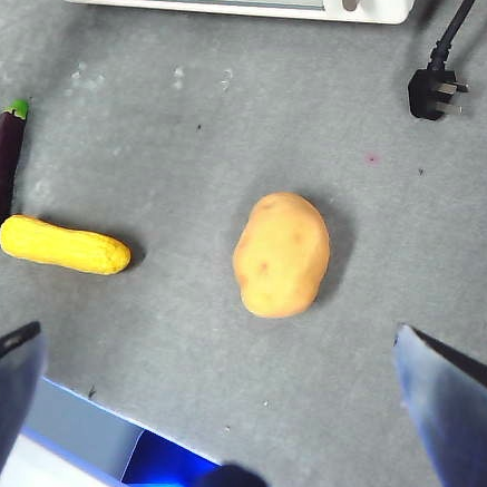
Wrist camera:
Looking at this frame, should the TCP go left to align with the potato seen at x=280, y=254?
No.
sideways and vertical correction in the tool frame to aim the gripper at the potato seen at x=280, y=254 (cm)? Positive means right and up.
[4.0, -5.9]
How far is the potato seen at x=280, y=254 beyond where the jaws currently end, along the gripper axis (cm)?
19.3
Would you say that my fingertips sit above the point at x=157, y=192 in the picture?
No.
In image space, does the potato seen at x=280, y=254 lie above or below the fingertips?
Above.
